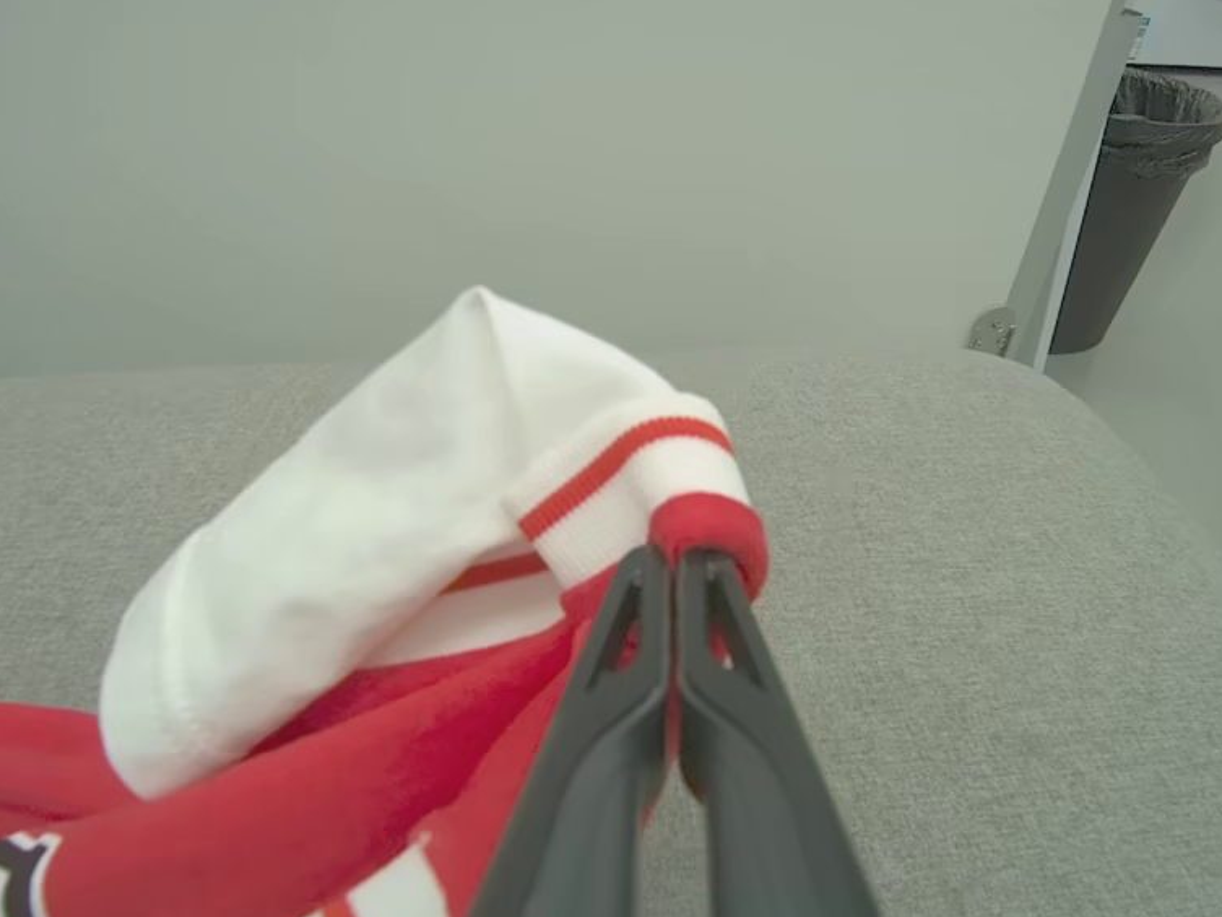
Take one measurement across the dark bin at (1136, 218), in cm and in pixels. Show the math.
True size: about 35.0 cm
Opposite edges: (1094, 345), (1182, 81)
Apparent size = sqrt((1182 - 1094)^2 + (345 - 81)^2) = 278 px
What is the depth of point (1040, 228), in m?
0.630
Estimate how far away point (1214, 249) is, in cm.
143.2
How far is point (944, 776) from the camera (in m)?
0.217
